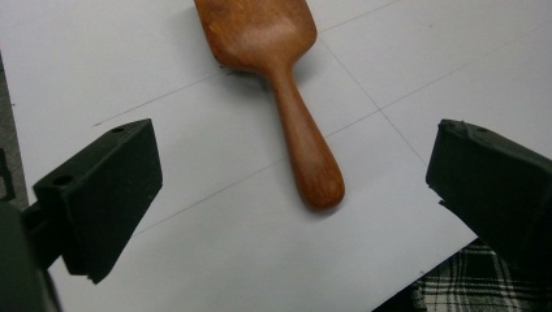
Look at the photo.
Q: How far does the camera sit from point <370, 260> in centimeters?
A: About 17.4 centimetres.
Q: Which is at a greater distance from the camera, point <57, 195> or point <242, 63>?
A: Point <242, 63>.
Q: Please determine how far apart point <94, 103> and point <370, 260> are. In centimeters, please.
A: About 23.1 centimetres.
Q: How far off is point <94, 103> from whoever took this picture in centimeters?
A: About 21.9 centimetres.
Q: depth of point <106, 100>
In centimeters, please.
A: About 22.0 centimetres.
